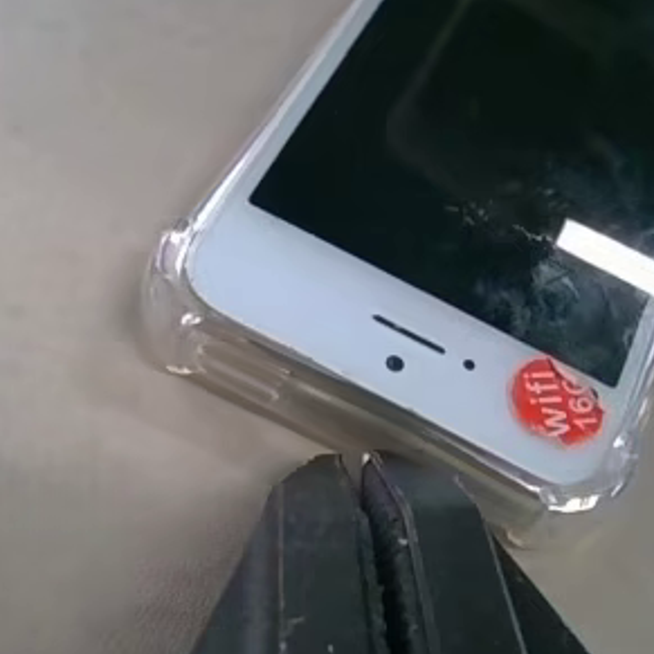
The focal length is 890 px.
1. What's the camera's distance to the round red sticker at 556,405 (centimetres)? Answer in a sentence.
The round red sticker at 556,405 lies at roughly 10.7 centimetres from the camera.
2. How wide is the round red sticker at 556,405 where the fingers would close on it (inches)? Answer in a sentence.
Edge to edge, the round red sticker at 556,405 spans 0.5 inches.
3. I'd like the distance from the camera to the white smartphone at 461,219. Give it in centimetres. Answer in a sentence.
Seen from the camera, the white smartphone at 461,219 lies at a depth of 11.6 centimetres.
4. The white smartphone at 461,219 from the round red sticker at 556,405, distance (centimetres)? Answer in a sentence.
The 3D distance between the white smartphone at 461,219 and the round red sticker at 556,405 comes to 2.8 centimetres.
